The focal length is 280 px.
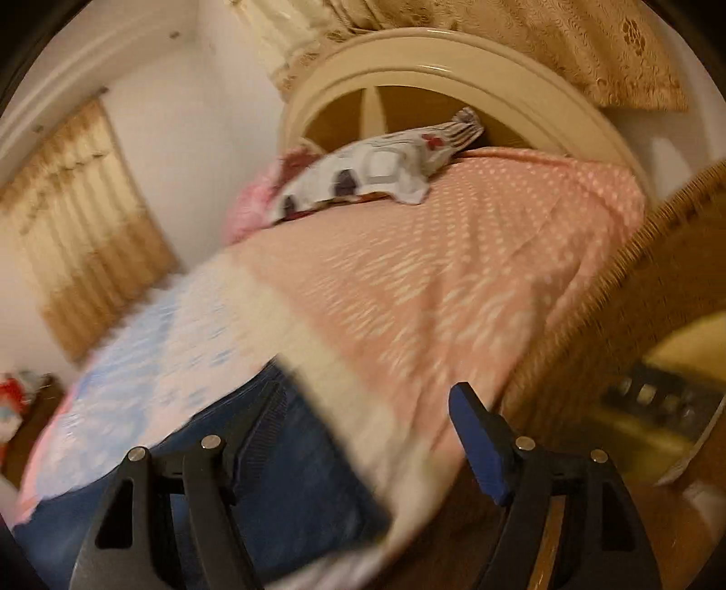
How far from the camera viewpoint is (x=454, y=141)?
1.628ft

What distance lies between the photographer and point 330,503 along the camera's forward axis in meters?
0.137

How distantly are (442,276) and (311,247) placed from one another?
258mm

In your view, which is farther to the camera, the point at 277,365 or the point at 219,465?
the point at 277,365

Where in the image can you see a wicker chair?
[613, 318]

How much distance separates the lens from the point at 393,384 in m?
0.196

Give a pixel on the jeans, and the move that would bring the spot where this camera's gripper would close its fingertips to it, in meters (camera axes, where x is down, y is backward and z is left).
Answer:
(300, 477), offset (0.070, -0.026, 0.044)

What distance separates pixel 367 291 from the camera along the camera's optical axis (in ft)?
0.930

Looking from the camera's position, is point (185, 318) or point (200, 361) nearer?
point (200, 361)

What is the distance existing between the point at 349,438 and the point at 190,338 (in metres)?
0.326

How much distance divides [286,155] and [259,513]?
48.40 inches

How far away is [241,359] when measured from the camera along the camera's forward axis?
0.870 feet

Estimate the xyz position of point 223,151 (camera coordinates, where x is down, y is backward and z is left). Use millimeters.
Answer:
(-1369, -1849, 1212)

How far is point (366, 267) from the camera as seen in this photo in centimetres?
31.9

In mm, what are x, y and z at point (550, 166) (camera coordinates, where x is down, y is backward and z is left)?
(-248, -348, -314)

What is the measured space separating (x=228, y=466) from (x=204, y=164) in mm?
2526

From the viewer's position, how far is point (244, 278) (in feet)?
1.598

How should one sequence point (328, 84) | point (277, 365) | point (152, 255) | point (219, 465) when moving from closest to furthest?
point (219, 465), point (277, 365), point (328, 84), point (152, 255)

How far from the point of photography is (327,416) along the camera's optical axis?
19.1 cm
